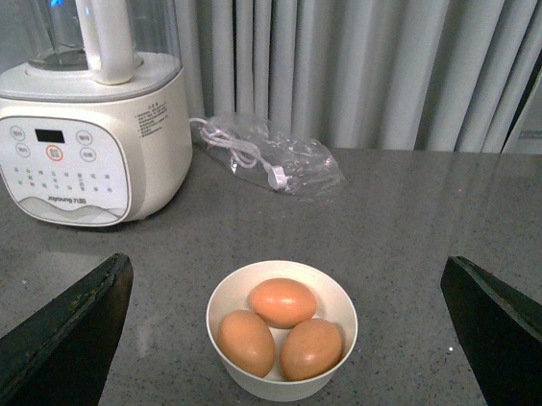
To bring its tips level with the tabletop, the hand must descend 0.22 m.
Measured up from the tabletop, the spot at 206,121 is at 0.05 m.
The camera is 0.29 m above the tabletop.
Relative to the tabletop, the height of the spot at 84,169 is 0.10 m.
